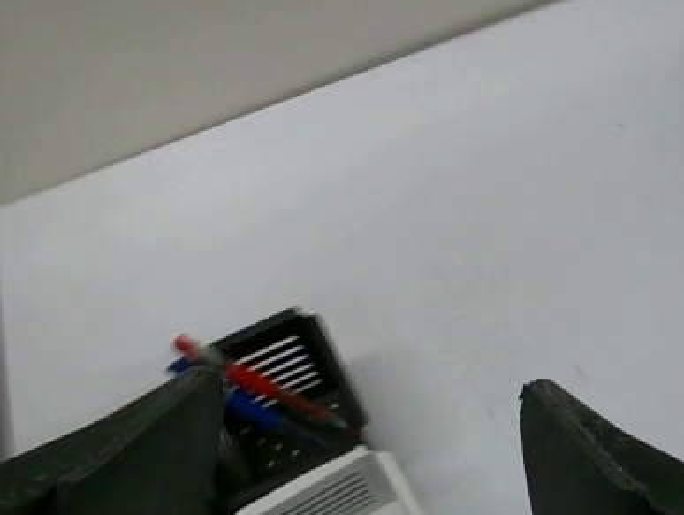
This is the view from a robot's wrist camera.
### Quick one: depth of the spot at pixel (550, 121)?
54cm

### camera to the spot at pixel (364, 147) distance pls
56cm

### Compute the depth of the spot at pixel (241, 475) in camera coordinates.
40cm

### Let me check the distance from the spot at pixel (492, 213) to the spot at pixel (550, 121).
10cm

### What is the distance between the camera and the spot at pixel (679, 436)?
39cm

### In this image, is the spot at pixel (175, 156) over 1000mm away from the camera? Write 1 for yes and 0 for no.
0

